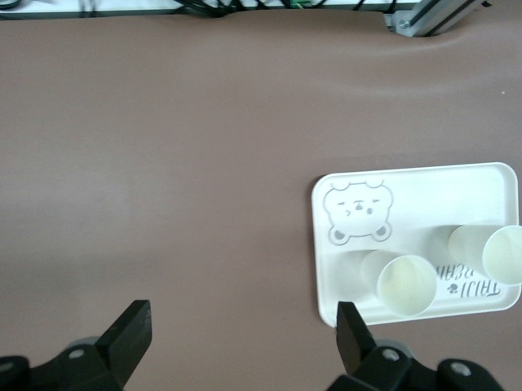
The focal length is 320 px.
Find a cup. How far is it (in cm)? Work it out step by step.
Position in the image: (490, 248)
Edges: (484, 225), (484, 275)
Apparent span = 275 − 225 = 50 px
Actual span ≈ 6.6 cm
Distance = focal length × actual span / apparent span = 320 × 6.6 / 50 = 42.2 cm
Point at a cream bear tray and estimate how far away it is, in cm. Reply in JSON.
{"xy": [401, 211], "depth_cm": 46.1}
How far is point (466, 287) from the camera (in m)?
0.473
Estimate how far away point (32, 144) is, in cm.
42.5
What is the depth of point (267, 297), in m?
0.453
